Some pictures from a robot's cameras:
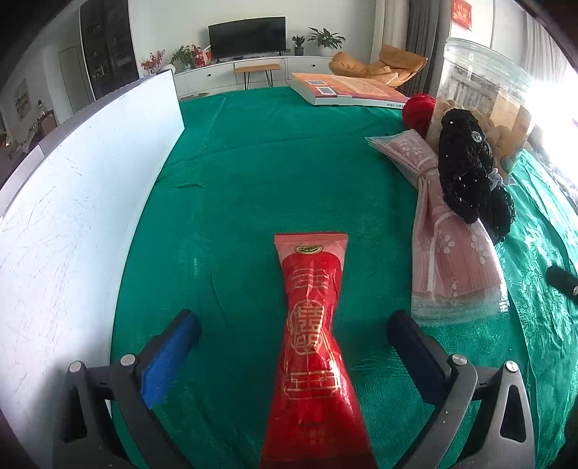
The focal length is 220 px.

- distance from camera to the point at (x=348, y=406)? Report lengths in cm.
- 6.1 cm
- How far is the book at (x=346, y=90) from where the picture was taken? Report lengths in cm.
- 29.5 cm
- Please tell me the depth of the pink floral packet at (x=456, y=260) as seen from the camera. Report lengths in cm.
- 10.7 cm
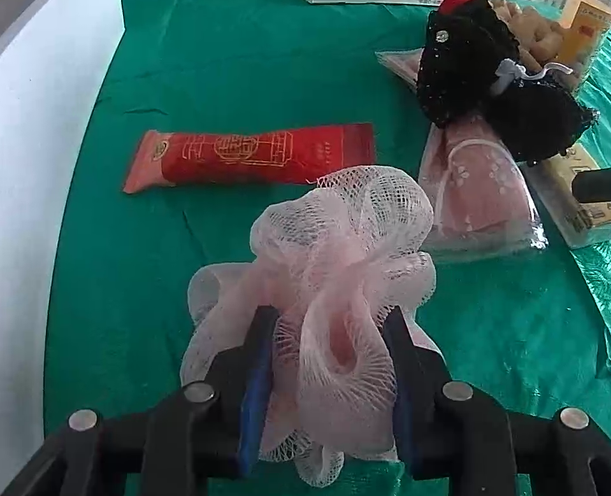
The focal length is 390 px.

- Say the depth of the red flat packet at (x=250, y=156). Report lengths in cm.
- 18.2 cm
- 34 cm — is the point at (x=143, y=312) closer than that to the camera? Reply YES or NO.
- YES
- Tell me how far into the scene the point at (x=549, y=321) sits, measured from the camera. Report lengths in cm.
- 17.0 cm
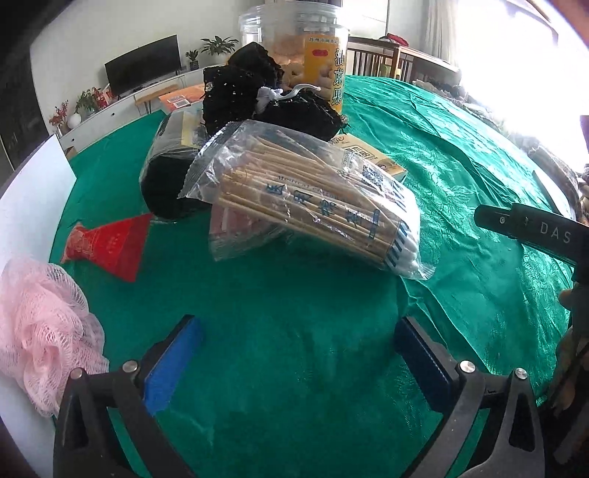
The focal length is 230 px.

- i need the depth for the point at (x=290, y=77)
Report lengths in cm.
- 15.5 cm
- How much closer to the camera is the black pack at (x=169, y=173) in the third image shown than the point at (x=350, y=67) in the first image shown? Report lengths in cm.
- 128.4 cm
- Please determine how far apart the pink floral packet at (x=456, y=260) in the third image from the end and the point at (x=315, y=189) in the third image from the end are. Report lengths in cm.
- 11.3 cm
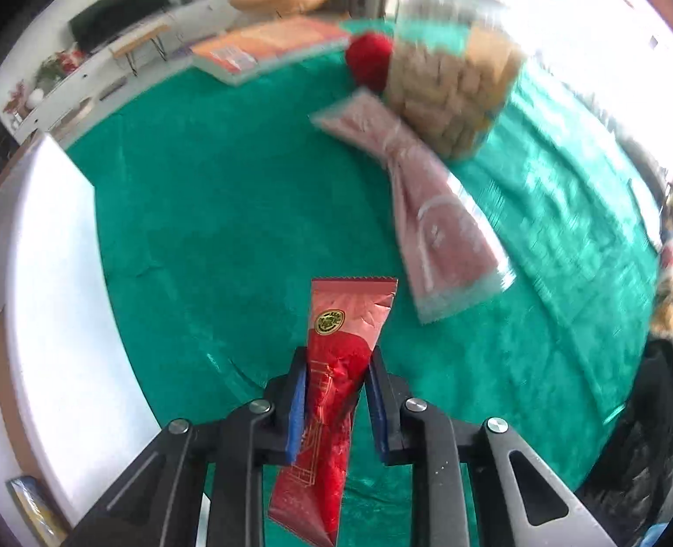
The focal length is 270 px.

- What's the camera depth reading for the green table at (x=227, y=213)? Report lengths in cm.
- 17.7 cm
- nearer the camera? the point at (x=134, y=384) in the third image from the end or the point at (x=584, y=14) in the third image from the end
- the point at (x=134, y=384) in the third image from the end
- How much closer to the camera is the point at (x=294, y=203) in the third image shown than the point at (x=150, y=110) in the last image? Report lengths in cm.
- 12.7 cm
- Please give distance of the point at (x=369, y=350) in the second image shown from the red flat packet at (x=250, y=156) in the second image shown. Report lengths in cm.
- 11.5 cm
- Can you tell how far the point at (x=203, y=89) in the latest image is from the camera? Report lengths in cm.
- 24.1 cm
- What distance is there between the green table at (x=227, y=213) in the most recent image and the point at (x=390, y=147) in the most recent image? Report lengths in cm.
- 12.6 cm
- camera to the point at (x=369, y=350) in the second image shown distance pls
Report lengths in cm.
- 10.2 cm
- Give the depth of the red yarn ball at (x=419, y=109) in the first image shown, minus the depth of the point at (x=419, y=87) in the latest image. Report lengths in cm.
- 4.2 cm
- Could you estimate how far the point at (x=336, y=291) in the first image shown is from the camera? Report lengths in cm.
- 10.0 cm
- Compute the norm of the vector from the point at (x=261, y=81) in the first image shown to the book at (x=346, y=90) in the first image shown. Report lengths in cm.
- 231.3 cm
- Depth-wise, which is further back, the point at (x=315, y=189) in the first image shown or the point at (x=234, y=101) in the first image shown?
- the point at (x=234, y=101) in the first image shown
